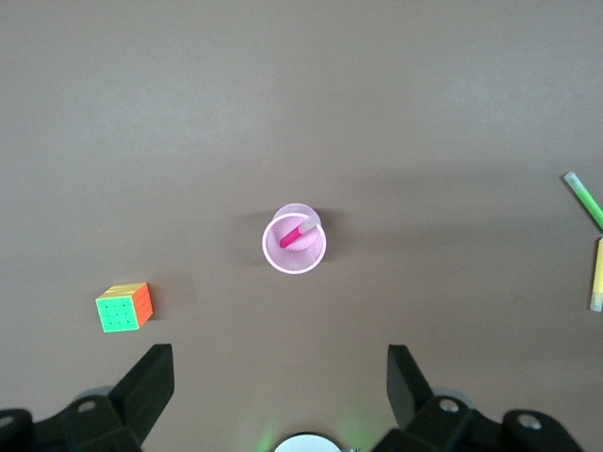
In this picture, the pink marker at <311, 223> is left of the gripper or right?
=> Right.
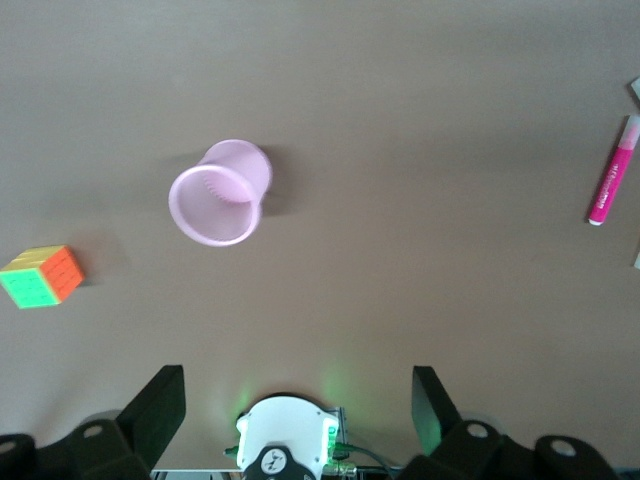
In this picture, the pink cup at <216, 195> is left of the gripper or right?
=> Left.
